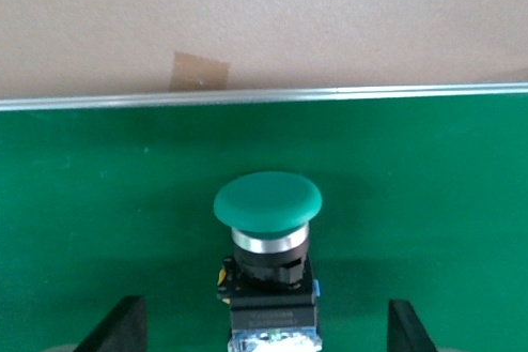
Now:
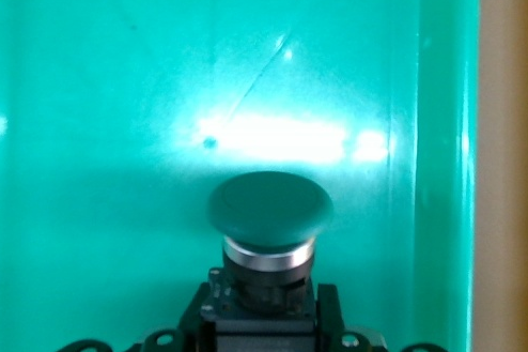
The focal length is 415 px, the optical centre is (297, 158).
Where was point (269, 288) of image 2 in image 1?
moved
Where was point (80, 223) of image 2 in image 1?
out of view
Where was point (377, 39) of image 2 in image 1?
out of view
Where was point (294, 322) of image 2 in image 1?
moved
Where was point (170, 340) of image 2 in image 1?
on the gripper
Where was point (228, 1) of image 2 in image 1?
out of view
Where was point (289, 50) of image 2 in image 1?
out of view
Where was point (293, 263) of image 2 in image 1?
moved
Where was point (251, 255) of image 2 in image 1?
moved
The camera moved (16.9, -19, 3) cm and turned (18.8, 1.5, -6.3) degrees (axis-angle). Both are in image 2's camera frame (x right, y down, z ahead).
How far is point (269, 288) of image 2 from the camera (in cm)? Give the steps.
Match in image 1: it moved, so can't triangulate
Estimated depth ~ 12.9 cm
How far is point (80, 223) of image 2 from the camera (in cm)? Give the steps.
Match in image 1: out of view, so can't triangulate
Estimated depth ~ 20.4 cm
